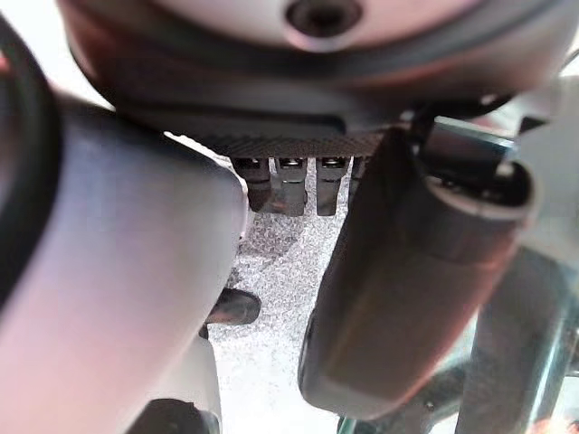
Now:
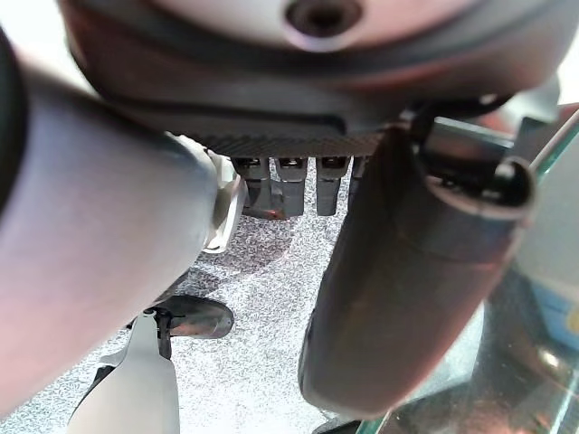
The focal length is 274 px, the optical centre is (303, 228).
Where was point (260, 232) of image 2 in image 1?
[276, 226]
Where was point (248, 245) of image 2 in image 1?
[267, 238]
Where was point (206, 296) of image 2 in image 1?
[234, 287]
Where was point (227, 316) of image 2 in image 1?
[254, 303]
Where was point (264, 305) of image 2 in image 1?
[286, 292]
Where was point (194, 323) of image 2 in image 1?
[226, 311]
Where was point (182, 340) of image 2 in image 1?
[216, 327]
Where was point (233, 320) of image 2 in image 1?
[260, 307]
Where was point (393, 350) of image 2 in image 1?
on the gripper
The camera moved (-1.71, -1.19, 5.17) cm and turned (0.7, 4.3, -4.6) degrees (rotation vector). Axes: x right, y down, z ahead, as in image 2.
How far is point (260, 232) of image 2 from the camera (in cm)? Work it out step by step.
In image 1: (276, 226)
Lens distortion: small
Corrected for the turn = (276, 226) rotated by (-0.7, -4.3, 4.6) degrees = (255, 226)
Disparity in y = 226 - 232 = -6 px, too small to triangulate
Depth ~ 53.1 cm
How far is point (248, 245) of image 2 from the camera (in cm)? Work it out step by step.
In image 1: (267, 238)
Lens distortion: small
Corrected for the turn = (267, 238) rotated by (-0.7, -4.3, 4.6) degrees = (245, 238)
Disparity in y = 238 - 245 = -7 px, too small to triangulate
Depth ~ 53.4 cm
